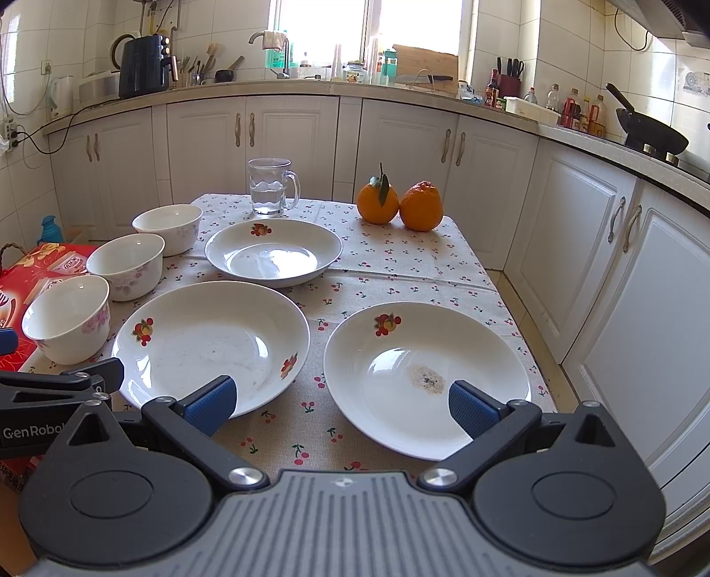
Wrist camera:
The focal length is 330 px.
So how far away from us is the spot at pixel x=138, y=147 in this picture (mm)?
Roughly 1165mm.
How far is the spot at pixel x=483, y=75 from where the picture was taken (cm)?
The spot at pixel x=483, y=75 sits about 131.1cm away.
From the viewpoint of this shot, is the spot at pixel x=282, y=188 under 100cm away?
yes
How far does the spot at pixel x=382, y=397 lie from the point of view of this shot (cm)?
Approximately 27.0cm.
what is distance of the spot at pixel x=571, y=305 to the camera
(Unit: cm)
Approximately 91.0cm.
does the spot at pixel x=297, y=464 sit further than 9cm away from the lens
yes
